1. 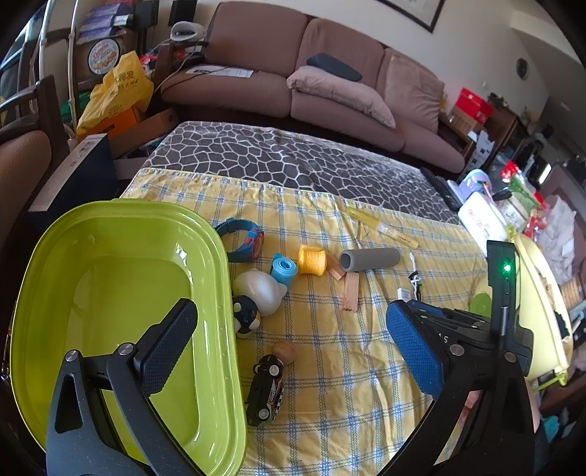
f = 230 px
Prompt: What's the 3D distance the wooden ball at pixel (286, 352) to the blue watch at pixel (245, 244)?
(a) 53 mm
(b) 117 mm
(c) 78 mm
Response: b

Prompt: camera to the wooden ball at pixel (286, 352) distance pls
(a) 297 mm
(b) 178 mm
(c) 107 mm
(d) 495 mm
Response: b

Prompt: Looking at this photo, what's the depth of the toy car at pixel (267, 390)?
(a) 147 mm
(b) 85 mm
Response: a

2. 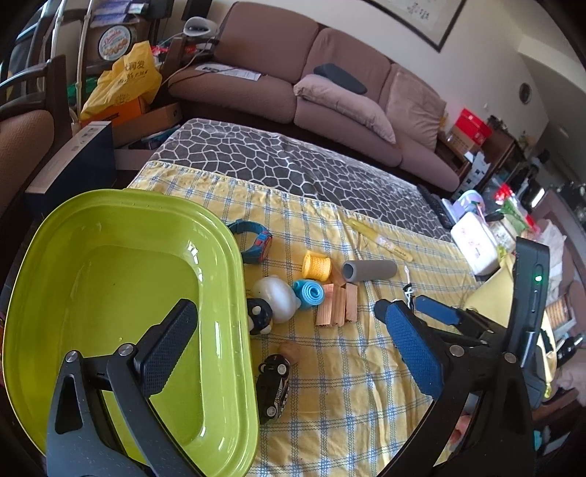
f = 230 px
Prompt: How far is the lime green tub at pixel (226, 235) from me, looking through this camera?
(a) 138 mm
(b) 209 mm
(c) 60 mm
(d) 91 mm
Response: b

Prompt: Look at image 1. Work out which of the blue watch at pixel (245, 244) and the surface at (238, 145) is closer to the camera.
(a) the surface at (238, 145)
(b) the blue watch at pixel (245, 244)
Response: b

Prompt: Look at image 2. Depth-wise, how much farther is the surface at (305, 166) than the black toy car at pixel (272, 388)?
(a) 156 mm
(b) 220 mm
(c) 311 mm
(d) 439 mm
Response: c

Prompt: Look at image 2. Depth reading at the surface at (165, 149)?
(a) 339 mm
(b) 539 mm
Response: a

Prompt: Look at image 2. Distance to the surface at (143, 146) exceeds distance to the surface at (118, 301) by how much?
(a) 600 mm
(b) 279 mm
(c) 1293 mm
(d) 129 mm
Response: a

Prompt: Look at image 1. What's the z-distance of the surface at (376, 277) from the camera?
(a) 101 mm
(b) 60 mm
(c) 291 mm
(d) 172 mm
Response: c

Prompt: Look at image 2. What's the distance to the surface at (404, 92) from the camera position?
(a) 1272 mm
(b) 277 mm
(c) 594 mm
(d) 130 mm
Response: a

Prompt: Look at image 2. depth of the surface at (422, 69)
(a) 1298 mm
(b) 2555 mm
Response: a

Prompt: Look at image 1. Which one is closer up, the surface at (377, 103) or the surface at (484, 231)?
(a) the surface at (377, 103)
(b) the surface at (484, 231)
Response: b

